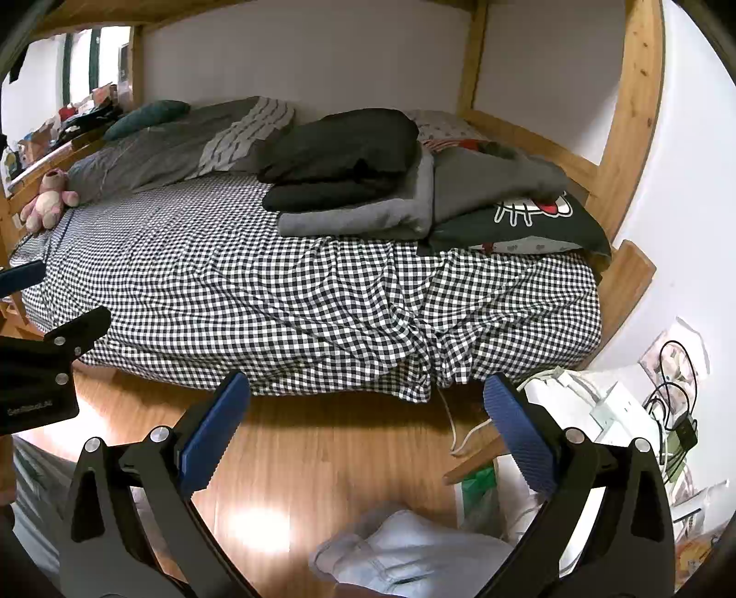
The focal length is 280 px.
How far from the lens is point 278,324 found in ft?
1.312

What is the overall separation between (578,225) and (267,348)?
0.595 metres

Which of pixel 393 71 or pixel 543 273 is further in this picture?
pixel 393 71

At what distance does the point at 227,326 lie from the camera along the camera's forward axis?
38.9 centimetres

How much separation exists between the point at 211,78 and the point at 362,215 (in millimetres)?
1408

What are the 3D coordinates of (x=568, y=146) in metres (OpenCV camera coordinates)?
(0.525, -0.404, 0.538)

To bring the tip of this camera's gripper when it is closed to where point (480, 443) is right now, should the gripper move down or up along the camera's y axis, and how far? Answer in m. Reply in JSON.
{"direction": "down", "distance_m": 0.252}

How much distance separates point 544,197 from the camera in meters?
0.435

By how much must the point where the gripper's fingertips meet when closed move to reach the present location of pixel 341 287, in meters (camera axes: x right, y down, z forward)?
(-0.044, -0.055, 0.299)

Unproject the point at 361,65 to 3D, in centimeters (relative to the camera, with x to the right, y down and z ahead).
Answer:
(-3.8, -112.1, 102.6)

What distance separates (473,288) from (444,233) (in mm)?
107

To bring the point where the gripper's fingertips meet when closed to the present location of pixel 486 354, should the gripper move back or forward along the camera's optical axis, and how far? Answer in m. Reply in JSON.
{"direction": "forward", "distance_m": 0.287}

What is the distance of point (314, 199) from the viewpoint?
1.452ft

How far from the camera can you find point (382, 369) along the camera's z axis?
407 mm

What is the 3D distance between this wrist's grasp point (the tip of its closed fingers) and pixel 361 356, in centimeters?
28.0

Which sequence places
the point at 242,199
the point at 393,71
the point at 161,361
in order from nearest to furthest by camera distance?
1. the point at 161,361
2. the point at 242,199
3. the point at 393,71

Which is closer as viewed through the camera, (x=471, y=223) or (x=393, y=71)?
(x=471, y=223)

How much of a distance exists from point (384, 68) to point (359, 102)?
8.89 inches

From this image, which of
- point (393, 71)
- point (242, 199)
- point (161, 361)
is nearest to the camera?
point (161, 361)

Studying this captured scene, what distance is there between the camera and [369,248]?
0.478m

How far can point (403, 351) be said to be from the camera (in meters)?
0.401

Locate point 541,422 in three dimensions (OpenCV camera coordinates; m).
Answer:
(0.060, 0.043, 0.080)

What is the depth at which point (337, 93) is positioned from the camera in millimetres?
1127

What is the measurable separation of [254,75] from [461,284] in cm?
143.0

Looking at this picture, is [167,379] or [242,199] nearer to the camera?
[167,379]

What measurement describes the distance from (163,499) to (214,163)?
936mm

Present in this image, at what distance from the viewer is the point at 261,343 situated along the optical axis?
0.387 metres
